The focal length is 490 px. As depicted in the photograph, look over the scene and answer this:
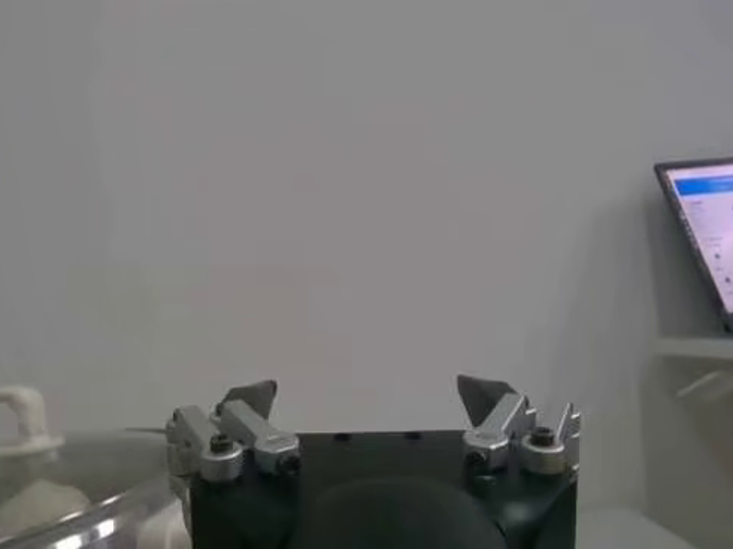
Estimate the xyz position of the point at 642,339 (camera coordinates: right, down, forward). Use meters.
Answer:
(0.389, 0.092, 0.697)

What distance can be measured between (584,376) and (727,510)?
0.845ft

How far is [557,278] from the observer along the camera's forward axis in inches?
27.48

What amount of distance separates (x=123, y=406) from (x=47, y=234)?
0.840ft

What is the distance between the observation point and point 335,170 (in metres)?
0.69

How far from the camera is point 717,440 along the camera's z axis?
0.65 m

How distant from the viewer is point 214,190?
2.223 ft

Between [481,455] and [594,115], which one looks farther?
[594,115]

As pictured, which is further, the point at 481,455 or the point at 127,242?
the point at 127,242

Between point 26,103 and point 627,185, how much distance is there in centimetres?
85.4

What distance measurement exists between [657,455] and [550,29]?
0.62 m

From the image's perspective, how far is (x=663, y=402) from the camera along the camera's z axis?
693mm

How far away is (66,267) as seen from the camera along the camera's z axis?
656mm

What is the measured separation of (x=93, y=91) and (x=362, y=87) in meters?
0.37

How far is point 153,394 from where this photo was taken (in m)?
0.66

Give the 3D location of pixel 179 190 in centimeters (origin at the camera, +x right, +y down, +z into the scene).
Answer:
(-25.9, -11.6, 67.4)

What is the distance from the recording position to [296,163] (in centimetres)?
68.6

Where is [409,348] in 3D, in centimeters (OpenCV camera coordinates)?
(5.9, 10.2, 68.2)

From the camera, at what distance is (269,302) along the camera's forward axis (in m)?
0.68

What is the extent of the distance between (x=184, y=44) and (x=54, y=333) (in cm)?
43.7

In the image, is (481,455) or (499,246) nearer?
(481,455)
